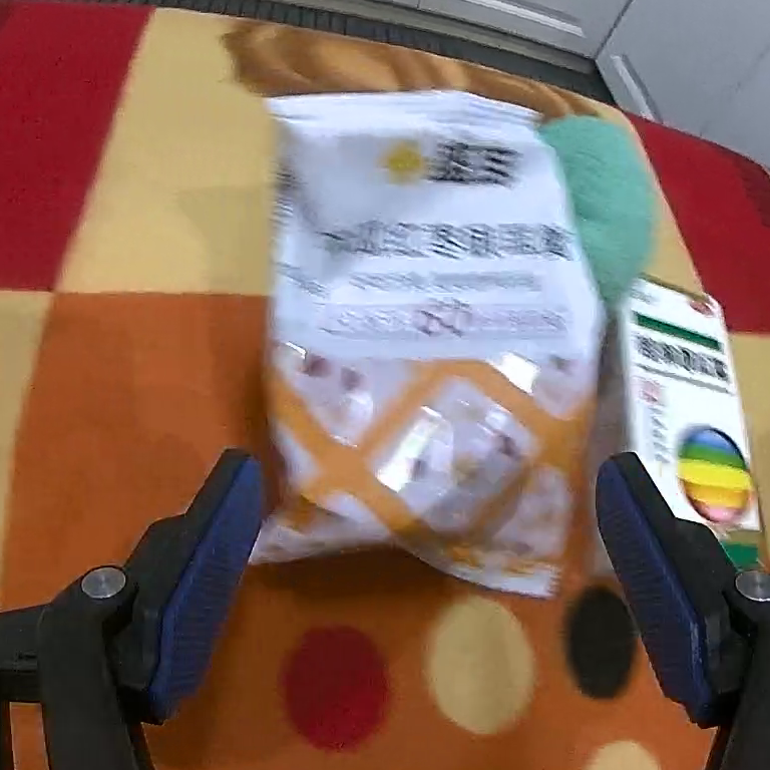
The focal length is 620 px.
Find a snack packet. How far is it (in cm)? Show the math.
Location: (434, 308)
Endpoints: (269, 335), (597, 346)
Apparent span = √((597 - 269)² + (346 - 335)²) = 328 px
Real span ≈ 8.2 cm
Depth = focal length × real span / apparent span = 620 × 8.2 / 328 = 15.5 cm
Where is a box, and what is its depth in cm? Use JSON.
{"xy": [668, 380], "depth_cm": 18.7}
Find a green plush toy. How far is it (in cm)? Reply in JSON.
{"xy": [601, 163], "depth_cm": 18.0}
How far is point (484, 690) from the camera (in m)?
0.142
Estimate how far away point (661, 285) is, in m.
0.211
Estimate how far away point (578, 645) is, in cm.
15.7
